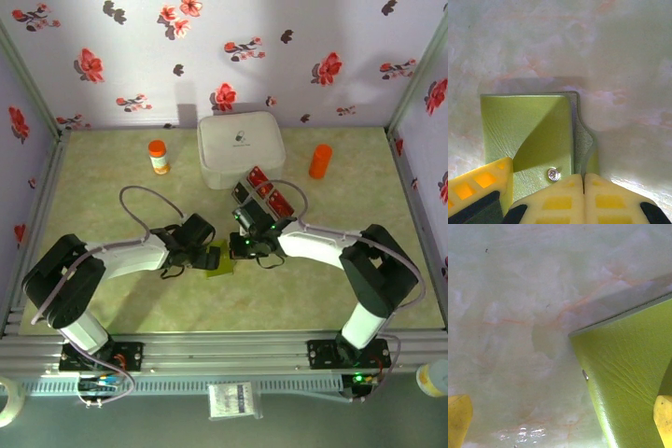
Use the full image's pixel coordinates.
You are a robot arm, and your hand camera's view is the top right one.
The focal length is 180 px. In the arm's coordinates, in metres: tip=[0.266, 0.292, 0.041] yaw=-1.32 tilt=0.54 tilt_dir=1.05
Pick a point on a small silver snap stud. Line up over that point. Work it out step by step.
Small silver snap stud: at (552, 174)
Where the gripper would land: (600, 165)
Offset right in the image ≈ -0.028 m
Offset up in the image ≈ -0.005 m
Image right, in the arm's axes = (cos(yaw), sin(yaw)) = (cos(-1.32), sin(-1.32)) = (0.248, -0.969)
Image up, in the arm's axes = (-sin(yaw), cos(yaw)) = (0.969, 0.248)
Move = offset right * image right + offset up * image up = -0.028 * (0.248, -0.969) + (-0.005) * (0.969, 0.248) = (-0.012, 0.026) m
New position = tip + move = (0.266, 0.292) + (-0.012, 0.026) = (0.254, 0.318) m
Length of the move = sqrt((-0.012)^2 + 0.026^2) = 0.029 m
Lined up already (within 0.02 m)? 0.029 >= 0.02, so no
